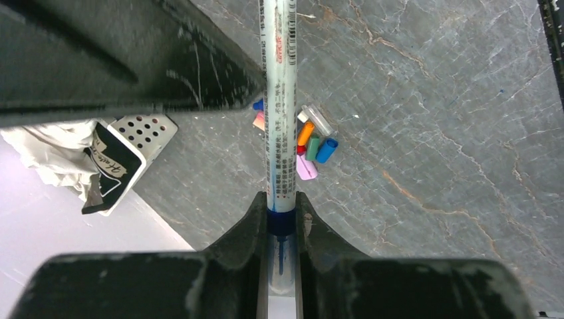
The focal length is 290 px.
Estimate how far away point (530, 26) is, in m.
0.210
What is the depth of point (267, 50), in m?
0.087
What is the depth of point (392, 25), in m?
0.244
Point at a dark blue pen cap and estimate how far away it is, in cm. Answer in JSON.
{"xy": [330, 145], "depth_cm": 33.9}
